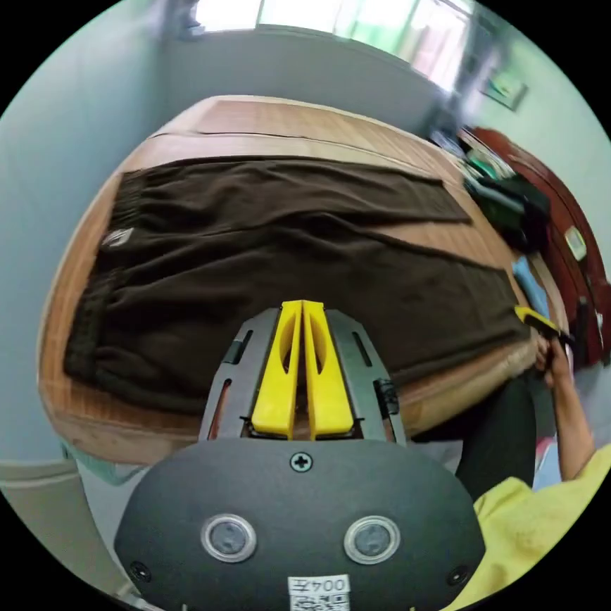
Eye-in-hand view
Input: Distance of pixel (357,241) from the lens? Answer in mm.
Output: approx. 351mm
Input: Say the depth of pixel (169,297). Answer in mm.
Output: approx. 221mm
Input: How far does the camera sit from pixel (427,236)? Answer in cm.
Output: approx. 44.4cm
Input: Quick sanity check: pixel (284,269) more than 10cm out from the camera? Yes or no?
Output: yes
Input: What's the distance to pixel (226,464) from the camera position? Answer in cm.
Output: approx. 4.3cm
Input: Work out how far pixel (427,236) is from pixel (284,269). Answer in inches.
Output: approx. 15.9in
